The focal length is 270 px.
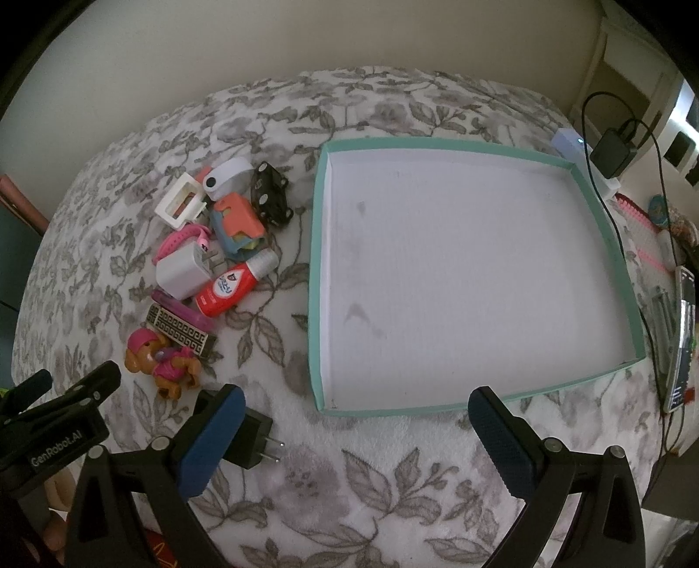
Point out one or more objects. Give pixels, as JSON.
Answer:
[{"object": "phone", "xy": [682, 341]}]

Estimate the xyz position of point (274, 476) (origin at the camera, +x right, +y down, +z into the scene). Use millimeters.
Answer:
(-58, 122, 162)

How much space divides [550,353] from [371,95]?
1.257 feet

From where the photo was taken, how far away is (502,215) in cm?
21.3

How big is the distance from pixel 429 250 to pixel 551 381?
14.7 cm

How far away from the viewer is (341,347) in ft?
0.619

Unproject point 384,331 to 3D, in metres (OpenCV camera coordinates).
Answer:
(0.021, 0.017, 0.189)

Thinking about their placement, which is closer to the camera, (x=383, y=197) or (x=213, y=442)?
(x=213, y=442)

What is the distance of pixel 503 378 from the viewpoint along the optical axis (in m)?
0.170

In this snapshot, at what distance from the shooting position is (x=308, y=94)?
311 mm

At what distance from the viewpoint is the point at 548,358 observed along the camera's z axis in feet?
0.558

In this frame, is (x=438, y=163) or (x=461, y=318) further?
(x=438, y=163)

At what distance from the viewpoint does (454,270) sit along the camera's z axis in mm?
199

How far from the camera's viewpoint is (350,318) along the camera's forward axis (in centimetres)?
19.4

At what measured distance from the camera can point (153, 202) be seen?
10.62 inches

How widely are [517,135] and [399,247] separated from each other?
10.37 inches

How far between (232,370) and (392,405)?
124mm
